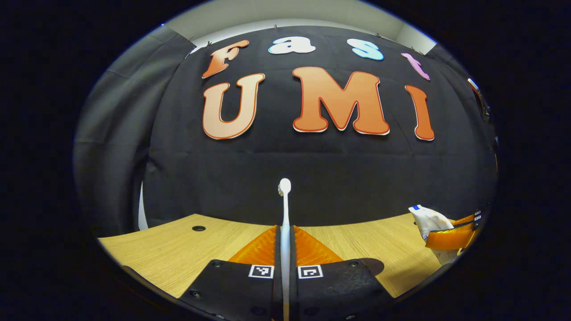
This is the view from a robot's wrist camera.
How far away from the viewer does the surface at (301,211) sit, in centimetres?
The depth is 51.3 cm.
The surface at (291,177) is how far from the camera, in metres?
I'd estimate 0.510 m.
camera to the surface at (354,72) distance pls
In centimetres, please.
44.5 cm, roughly.
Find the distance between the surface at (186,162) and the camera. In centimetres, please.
I'd estimate 59.4 cm.
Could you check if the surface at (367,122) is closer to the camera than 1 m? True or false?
True.
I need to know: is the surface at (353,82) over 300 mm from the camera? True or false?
True.
